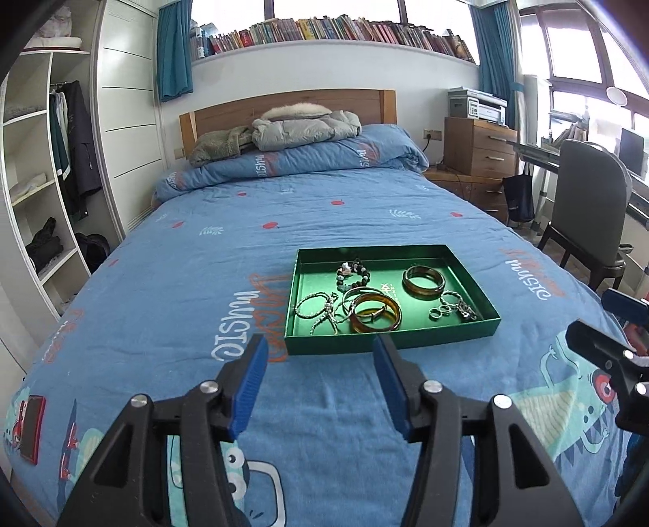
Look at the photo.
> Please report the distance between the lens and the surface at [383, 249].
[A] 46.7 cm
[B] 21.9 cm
[A] 46.7 cm
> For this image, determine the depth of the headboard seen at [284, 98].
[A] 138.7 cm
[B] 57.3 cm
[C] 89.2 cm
[A] 138.7 cm
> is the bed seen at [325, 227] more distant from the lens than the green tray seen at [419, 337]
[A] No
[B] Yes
[B] Yes
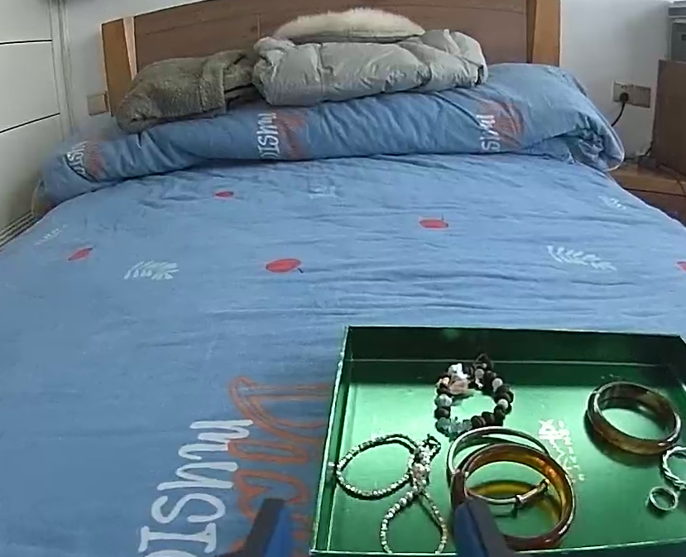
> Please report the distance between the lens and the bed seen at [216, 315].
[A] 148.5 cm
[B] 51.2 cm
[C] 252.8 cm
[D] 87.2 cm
[B] 51.2 cm
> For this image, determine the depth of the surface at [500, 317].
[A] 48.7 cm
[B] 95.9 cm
[A] 48.7 cm
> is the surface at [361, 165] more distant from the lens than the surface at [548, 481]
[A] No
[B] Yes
[B] Yes
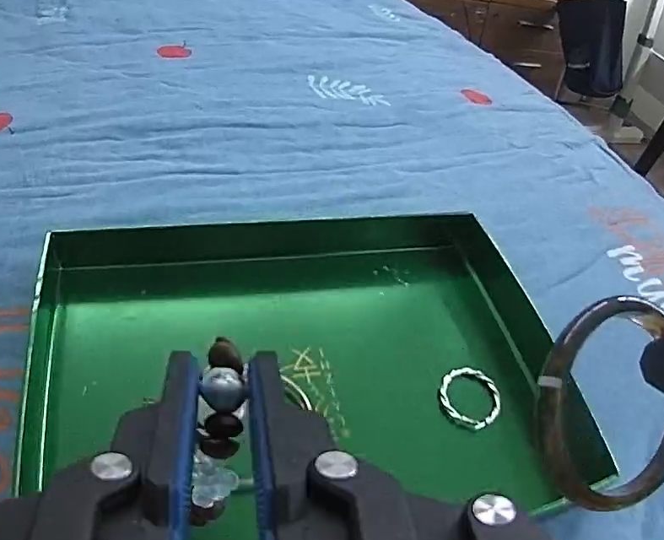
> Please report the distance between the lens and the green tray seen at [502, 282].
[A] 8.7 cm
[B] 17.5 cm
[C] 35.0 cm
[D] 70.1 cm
[C] 35.0 cm
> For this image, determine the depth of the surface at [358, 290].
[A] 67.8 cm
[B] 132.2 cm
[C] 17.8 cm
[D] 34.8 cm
[D] 34.8 cm
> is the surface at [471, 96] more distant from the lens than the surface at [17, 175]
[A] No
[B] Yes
[B] Yes
